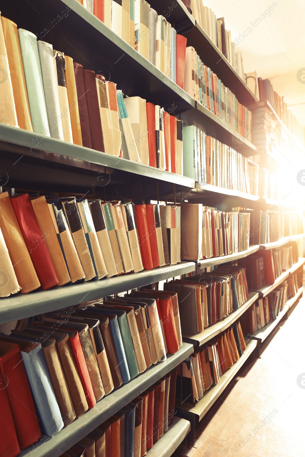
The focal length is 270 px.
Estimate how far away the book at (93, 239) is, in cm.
81.2
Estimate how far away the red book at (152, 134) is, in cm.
109.9
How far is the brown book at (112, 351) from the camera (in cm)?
88.3
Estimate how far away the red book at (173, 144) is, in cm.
125.9
